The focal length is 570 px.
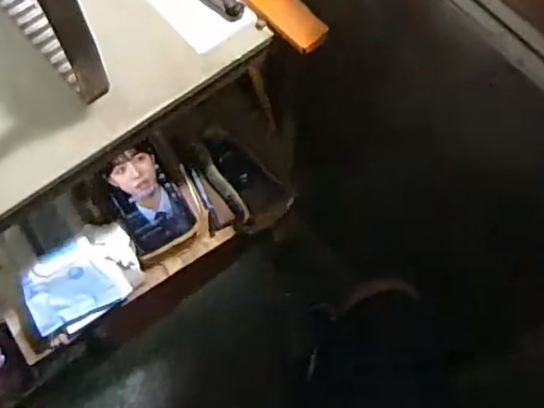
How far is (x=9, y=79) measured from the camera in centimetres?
49.4

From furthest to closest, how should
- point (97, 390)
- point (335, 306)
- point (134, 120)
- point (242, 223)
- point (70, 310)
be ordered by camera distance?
point (97, 390) → point (335, 306) → point (242, 223) → point (70, 310) → point (134, 120)

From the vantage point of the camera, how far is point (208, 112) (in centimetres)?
73.6

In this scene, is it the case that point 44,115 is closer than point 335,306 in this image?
Yes

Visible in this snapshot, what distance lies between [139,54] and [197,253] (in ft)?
0.88

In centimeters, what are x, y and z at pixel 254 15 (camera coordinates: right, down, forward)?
(-1.6, -17.1, 51.6)

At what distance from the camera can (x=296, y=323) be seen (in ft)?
3.15

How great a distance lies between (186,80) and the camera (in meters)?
0.50

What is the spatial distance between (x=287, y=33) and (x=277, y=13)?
0.02 metres

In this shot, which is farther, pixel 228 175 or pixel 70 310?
pixel 228 175

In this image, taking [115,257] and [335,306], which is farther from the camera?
[335,306]

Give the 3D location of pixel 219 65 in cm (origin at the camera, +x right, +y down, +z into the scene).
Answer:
(-4.6, -12.2, 50.1)

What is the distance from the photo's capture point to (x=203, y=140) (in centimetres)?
71.4

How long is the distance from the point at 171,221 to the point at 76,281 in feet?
0.41

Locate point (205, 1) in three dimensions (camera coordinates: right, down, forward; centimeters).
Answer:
(-6.1, -18.6, 52.3)

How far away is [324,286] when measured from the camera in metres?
0.92

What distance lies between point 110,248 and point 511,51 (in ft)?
1.49

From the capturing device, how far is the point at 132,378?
1.14m

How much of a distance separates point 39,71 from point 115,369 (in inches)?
30.38

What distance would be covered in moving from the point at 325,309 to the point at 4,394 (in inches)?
19.48

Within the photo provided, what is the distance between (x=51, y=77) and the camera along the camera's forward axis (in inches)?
19.51

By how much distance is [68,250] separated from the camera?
599 millimetres

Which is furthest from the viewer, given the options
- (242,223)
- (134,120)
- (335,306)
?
(335,306)
